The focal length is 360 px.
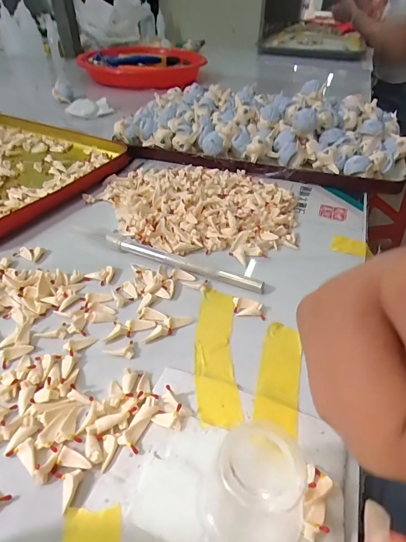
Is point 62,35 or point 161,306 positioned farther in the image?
point 62,35

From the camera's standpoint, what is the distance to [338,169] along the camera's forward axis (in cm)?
33.7

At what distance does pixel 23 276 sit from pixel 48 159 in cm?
19.3

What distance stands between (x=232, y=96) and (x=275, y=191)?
0.847 ft

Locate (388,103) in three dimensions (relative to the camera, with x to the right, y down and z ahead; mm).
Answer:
(646, -580, 1262)

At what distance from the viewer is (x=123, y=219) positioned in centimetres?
28.8

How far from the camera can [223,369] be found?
0.595 ft

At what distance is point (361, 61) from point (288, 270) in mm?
831

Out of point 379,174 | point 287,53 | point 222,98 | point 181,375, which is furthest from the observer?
point 287,53

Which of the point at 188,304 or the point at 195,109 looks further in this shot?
the point at 195,109

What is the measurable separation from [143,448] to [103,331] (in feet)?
0.246

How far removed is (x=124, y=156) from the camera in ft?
1.219

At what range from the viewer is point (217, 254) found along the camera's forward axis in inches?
10.23

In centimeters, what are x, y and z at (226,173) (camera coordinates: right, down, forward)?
(2.3, -9.1, 34.5)

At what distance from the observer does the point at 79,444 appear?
15.2 centimetres

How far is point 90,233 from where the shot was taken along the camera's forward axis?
0.884 feet

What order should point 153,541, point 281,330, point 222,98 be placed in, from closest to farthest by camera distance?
1. point 153,541
2. point 281,330
3. point 222,98

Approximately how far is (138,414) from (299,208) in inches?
8.83

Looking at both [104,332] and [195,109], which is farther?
[195,109]

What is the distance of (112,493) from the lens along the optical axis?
0.136m

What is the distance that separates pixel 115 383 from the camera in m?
0.178

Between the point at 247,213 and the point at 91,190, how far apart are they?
0.145 meters

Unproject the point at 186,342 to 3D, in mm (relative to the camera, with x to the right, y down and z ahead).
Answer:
(-9, 40, 198)
